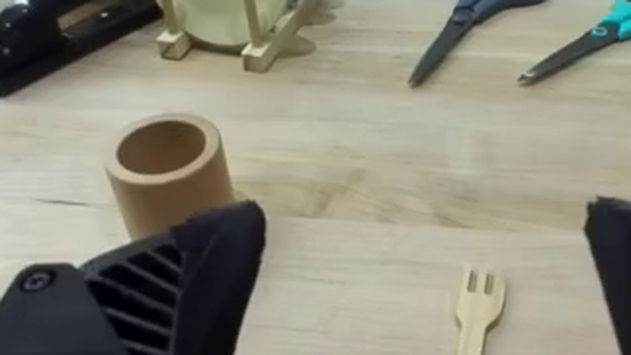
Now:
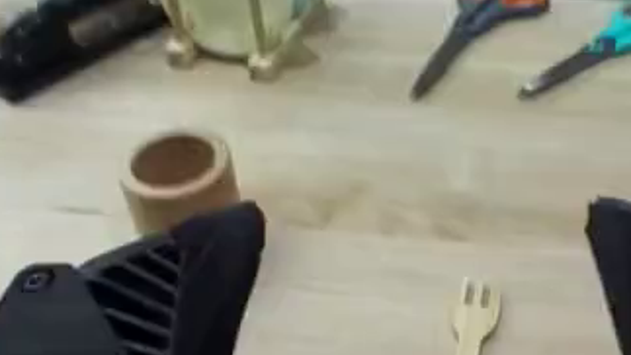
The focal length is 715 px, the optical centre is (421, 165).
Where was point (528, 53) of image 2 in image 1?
[529, 41]
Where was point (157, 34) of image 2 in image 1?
[149, 26]
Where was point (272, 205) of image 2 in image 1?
[267, 196]
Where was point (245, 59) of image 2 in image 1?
[239, 50]
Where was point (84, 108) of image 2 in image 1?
[73, 100]
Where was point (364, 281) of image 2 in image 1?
[362, 271]
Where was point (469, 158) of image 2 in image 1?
[470, 145]
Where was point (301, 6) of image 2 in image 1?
out of view
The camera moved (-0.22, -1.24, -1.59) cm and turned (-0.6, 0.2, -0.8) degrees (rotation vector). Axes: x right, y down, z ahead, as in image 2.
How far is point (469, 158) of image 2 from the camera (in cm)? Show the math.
In image 1: (470, 145)
Lens distortion: small
Without the rotation = (470, 145) rotated by (0.6, -0.2, 0.8) degrees = (468, 138)
Disparity in y = 138 - 158 = -20 px
Pixels from centre = 138 - 165 = -27 px
Depth = (focal length * move down - pixels from centre * move ahead) / disparity = (715 * (-1.24) - (-27) * (-1.59)) / (-20) = (-886.6 - 42.93) / (-20) = -929.53 / (-20) = 46.5 cm
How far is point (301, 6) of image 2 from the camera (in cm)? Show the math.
In image 1: out of view, so can't triangulate
Estimated depth ≈ 57.2 cm
